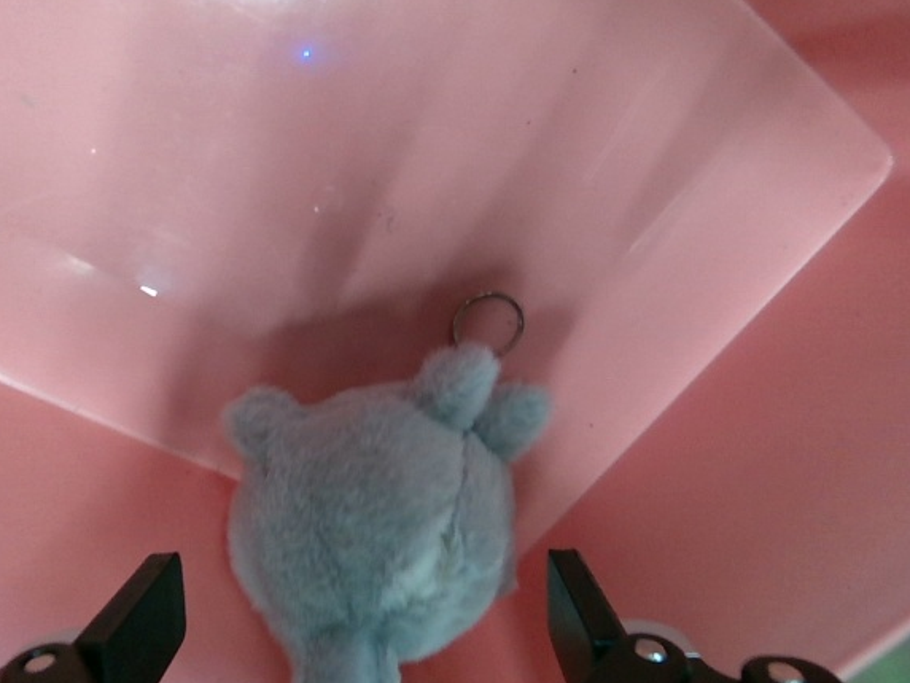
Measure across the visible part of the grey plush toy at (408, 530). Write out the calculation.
Actual span ≈ 8.8 cm
Endpoints: (229, 532), (512, 529)
Span in pixels = sqrt((512 - 229)^2 + (532 - 529)^2) = 283 px
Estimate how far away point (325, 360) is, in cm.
21.0
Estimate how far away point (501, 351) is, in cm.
21.6
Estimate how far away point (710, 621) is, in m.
0.189
